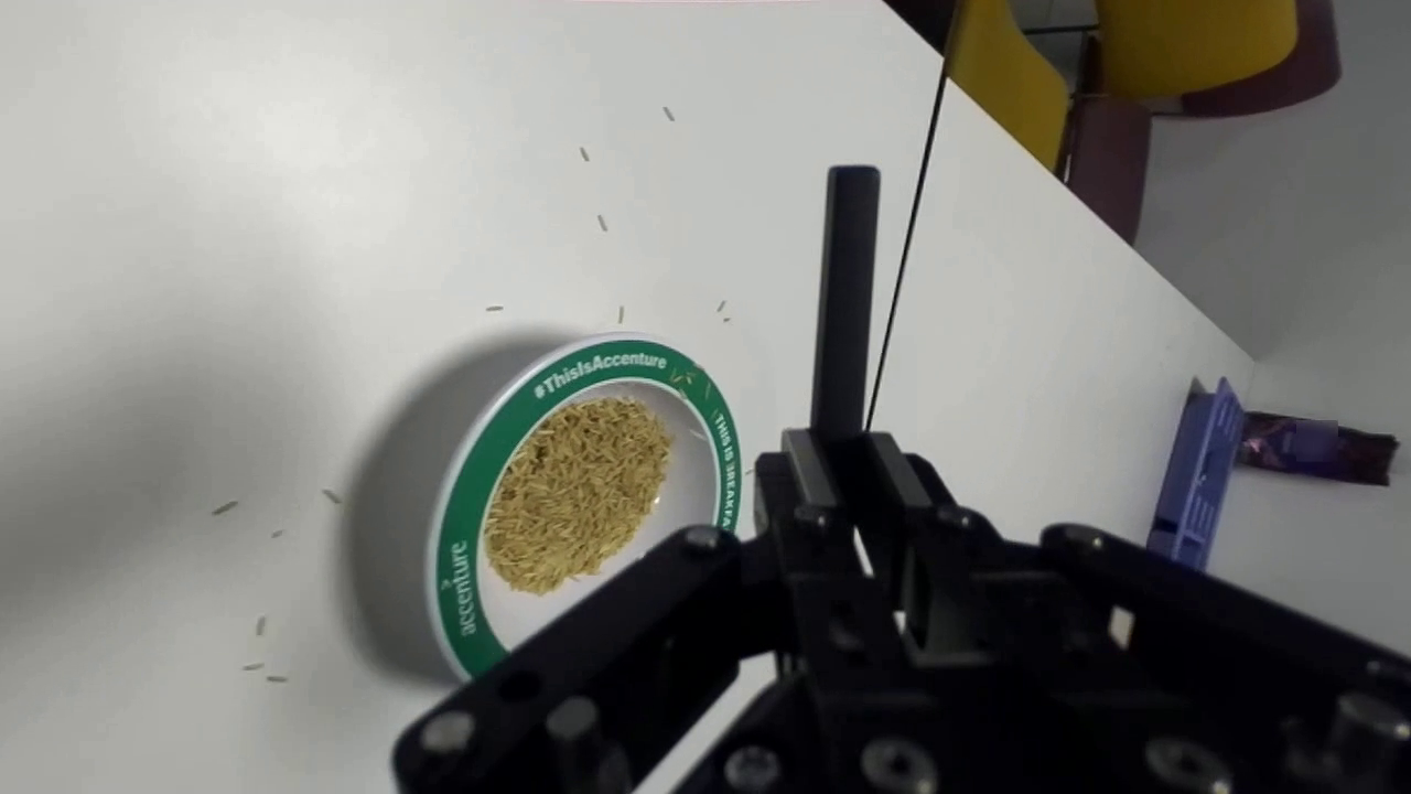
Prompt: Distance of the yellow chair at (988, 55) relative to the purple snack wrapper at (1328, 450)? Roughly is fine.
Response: Approximately 999 millimeters.

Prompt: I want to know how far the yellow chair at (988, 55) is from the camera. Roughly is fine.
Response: Close to 1083 millimeters.

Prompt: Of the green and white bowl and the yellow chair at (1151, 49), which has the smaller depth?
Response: The green and white bowl.

